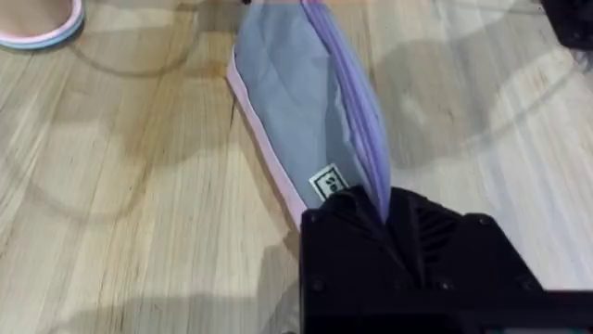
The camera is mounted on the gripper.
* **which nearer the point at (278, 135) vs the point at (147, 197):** The point at (278, 135)
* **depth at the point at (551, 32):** 0.416 m
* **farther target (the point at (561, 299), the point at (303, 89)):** The point at (303, 89)
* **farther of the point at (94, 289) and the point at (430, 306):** The point at (94, 289)
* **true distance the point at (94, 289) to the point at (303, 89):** 0.186 m
